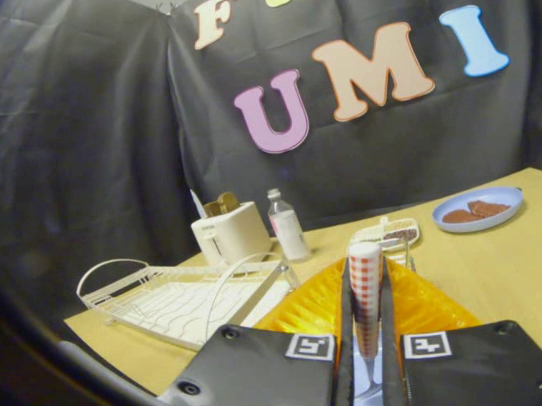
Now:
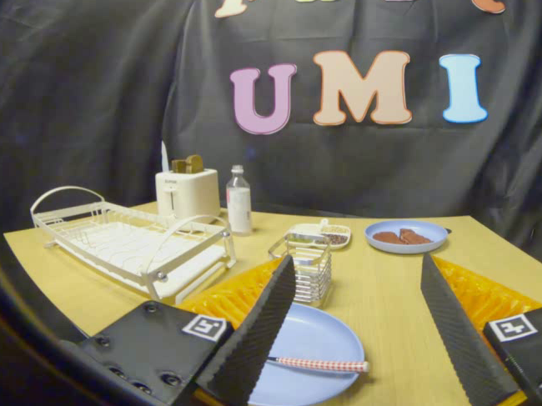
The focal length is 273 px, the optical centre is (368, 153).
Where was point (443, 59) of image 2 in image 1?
[443, 18]
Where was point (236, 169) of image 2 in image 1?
[272, 194]
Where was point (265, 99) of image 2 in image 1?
[278, 114]
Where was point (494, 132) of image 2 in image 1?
[522, 75]
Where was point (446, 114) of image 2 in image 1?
[468, 70]
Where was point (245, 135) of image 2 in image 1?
[271, 157]
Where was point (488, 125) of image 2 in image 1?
[513, 69]
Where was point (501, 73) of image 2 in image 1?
[505, 15]
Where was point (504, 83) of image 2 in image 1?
[512, 23]
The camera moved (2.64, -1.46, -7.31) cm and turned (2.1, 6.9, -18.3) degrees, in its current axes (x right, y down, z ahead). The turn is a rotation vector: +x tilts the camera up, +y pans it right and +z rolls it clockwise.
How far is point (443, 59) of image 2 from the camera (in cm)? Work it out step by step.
Same point in image 1: (443, 18)
Lens distortion: too large to triangulate
Depth: about 97.8 cm
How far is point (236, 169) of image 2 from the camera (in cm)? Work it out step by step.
Same point in image 1: (272, 194)
Lens distortion: too large to triangulate
Depth: about 64.1 cm
